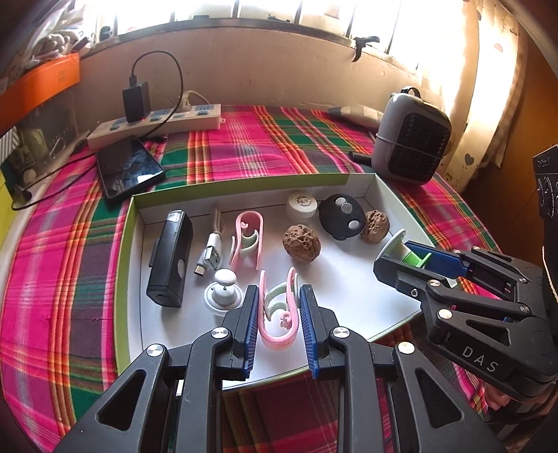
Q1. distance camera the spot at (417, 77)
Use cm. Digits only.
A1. 42.7

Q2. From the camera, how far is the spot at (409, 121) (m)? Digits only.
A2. 0.208

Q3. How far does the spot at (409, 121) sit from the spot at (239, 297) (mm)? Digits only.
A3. 278

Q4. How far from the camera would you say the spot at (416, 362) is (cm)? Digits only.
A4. 5.4

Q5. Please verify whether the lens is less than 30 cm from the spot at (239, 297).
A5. yes

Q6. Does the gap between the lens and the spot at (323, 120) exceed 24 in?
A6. no

